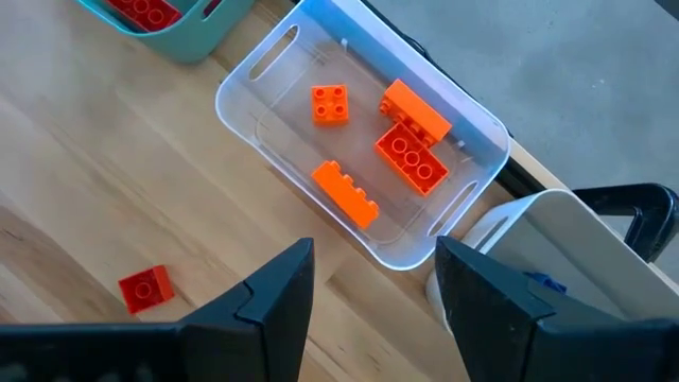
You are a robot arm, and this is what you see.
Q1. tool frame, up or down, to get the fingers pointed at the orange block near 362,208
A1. down

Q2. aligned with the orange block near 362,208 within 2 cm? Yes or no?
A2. no

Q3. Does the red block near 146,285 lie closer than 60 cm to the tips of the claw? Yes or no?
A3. yes

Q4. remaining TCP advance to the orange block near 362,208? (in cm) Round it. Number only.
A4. 17

